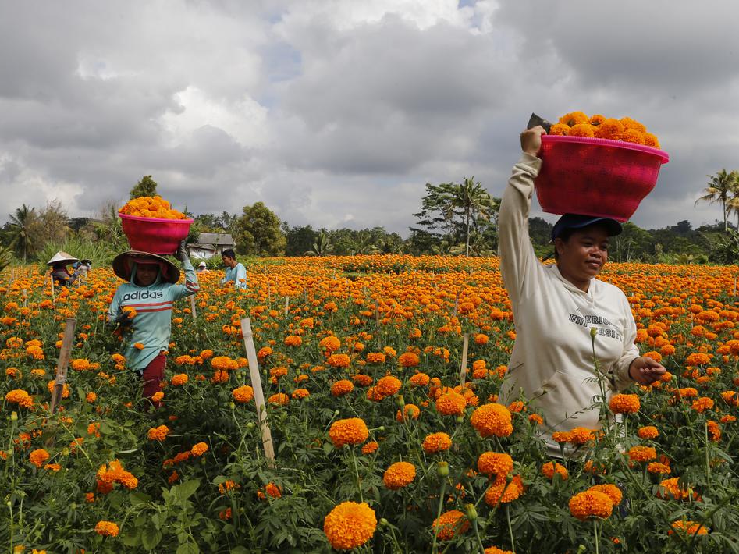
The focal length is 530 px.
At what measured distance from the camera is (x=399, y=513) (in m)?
1.56

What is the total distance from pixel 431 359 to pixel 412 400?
1.79m

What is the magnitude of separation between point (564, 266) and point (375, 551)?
125cm

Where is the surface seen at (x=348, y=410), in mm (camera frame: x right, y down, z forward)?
(-104, 656, 2603)

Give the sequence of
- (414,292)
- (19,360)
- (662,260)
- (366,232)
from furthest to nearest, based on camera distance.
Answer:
(366,232), (662,260), (414,292), (19,360)

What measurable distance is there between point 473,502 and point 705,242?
73167 mm

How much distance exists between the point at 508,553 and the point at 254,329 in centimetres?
319

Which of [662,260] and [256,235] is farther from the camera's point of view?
[256,235]

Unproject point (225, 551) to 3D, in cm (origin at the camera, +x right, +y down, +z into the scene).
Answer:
(-58, 110, 213)

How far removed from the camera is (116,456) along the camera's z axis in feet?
9.56

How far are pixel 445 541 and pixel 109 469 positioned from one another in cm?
155

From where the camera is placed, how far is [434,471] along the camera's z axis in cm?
139

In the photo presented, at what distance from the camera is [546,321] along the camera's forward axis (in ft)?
6.15

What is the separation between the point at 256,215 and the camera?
1970 inches

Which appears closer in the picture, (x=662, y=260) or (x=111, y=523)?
(x=111, y=523)

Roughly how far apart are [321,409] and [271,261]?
22638mm

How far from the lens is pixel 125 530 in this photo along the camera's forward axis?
1996 mm

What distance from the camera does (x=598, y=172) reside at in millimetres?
1737

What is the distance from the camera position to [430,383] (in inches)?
110

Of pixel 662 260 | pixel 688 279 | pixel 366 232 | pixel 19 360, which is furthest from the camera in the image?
pixel 366 232

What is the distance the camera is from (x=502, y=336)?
4127 mm

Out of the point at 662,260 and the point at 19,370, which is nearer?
the point at 19,370

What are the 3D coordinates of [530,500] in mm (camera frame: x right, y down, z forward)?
(413, 574, 1351)
